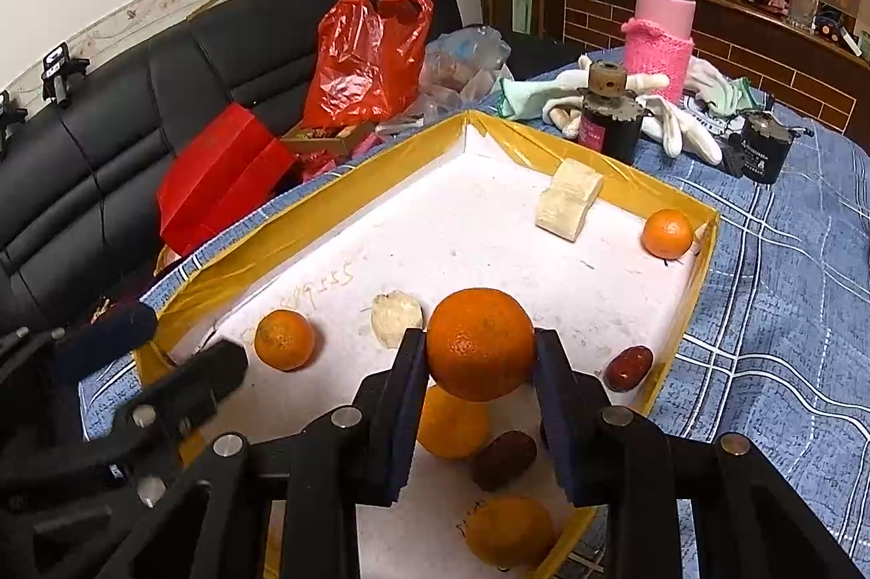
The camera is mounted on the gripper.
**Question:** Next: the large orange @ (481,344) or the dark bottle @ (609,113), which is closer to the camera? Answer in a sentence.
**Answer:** Of the large orange @ (481,344) and the dark bottle @ (609,113), the camera is closer to the large orange.

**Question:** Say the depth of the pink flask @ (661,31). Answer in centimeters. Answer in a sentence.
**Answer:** From where the picture was taken, the pink flask @ (661,31) is about 35.0 centimeters away.

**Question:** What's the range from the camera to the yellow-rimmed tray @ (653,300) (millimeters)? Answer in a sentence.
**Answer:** Relative to the camera, the yellow-rimmed tray @ (653,300) sits at a depth of 238 millimeters.

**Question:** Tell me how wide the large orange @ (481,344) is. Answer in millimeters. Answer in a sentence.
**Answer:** From the image, the width of the large orange @ (481,344) is estimated at 31 millimeters.

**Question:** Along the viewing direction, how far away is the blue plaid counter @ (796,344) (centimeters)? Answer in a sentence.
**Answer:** The distance between the lens and the blue plaid counter @ (796,344) is 19.7 centimeters.

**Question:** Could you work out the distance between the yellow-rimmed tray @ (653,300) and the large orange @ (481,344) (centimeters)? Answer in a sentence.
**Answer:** The distance from the yellow-rimmed tray @ (653,300) to the large orange @ (481,344) is 17.0 centimeters.

